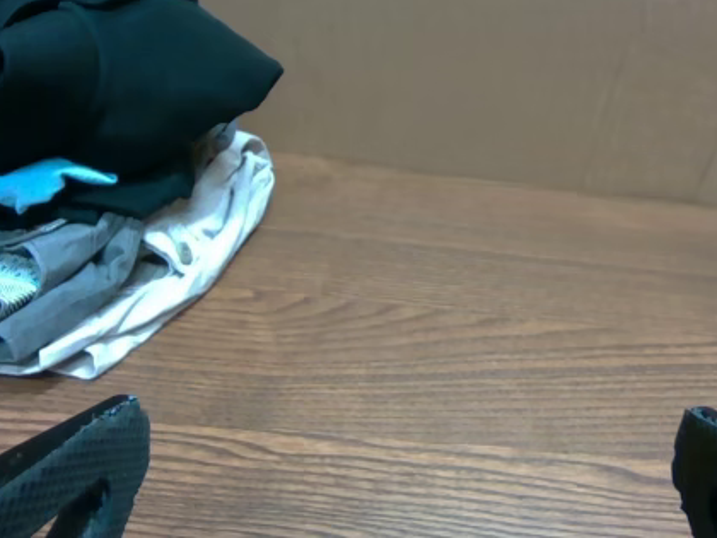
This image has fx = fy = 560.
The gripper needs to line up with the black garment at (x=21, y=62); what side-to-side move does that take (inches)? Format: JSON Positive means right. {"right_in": -7.2}
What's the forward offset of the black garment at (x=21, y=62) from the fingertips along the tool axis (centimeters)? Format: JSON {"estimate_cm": 19.3}
